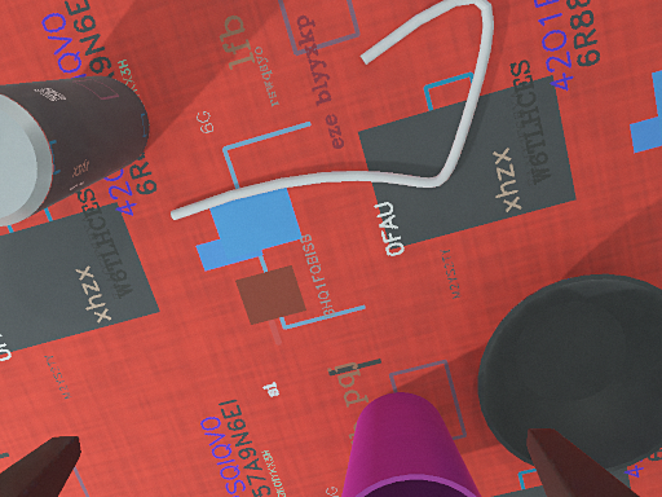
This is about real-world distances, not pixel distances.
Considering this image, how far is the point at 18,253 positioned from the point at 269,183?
162mm

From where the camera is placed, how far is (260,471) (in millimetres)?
437

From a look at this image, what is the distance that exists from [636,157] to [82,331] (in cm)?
35.0

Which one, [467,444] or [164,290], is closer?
[164,290]

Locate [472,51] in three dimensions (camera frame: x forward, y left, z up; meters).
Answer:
(0.355, -0.078, 0.108)

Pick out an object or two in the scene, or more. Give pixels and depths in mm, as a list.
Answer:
- can [64,139]: 258 mm
- bowl [579,369]: 404 mm
- cup [405,452]: 338 mm

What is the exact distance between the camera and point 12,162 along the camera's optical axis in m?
0.24

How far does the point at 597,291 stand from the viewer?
37.9 centimetres

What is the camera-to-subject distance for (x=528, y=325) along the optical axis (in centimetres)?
39.6

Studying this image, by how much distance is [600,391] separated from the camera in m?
0.41

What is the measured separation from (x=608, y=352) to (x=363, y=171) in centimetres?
18.9

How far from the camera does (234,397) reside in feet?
1.38

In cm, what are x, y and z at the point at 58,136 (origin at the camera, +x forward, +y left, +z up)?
(25.5, 10.7, 4.4)

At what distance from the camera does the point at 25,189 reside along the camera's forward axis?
0.807 ft

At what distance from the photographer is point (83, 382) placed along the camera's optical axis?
0.42 m

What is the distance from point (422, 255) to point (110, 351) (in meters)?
0.21

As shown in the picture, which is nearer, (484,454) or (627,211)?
(627,211)

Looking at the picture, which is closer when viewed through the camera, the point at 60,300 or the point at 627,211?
the point at 627,211
